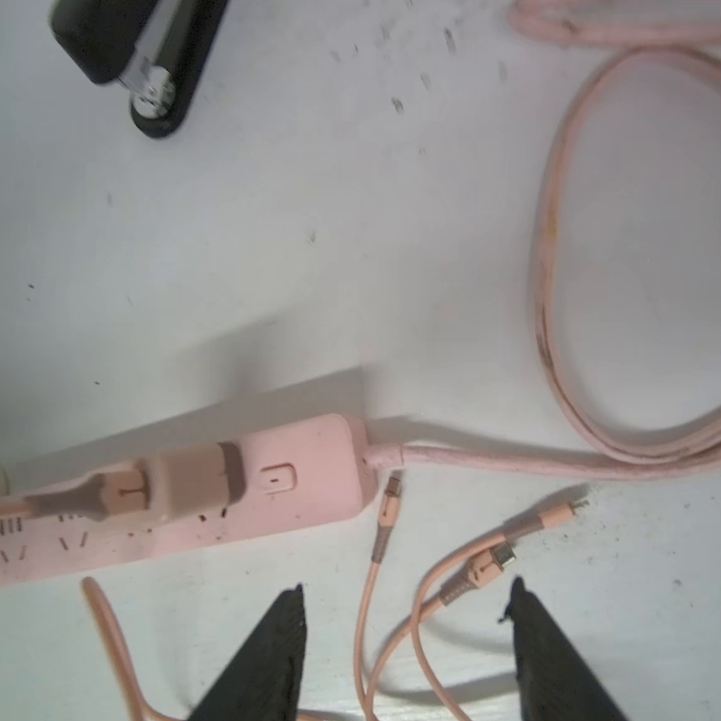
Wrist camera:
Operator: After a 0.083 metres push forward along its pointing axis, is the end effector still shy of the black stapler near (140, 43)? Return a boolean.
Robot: true
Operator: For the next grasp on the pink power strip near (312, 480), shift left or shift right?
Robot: left
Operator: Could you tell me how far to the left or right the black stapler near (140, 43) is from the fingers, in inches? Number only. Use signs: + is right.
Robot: -5.5
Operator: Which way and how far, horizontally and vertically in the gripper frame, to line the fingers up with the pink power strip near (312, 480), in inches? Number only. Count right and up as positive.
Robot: [-1.6, -1.4]
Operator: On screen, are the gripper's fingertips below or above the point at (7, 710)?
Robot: above
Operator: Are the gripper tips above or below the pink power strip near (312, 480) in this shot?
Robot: below
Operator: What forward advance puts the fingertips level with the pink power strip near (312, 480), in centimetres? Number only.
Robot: 8.5
